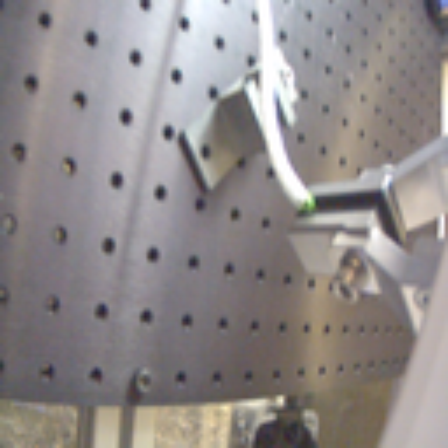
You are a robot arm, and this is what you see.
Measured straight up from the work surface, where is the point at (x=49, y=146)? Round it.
0 centimeters
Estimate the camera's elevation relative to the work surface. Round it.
18 centimeters
